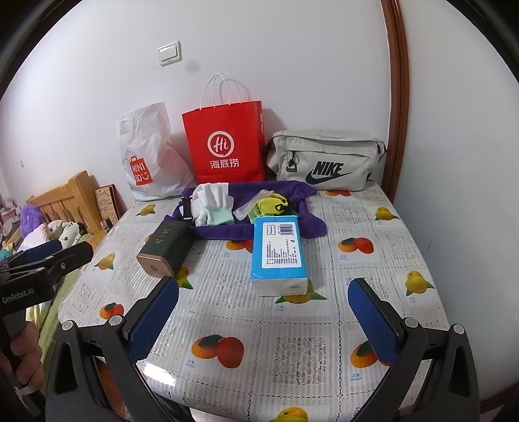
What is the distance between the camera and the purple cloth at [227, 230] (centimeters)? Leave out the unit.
44.2

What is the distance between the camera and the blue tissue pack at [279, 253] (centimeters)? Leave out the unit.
33.6

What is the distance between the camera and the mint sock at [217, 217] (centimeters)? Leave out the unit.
49.9

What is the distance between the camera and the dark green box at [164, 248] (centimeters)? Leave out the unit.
35.8

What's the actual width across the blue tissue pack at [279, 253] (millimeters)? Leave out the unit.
89

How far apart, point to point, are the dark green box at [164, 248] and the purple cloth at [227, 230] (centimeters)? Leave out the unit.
14.7

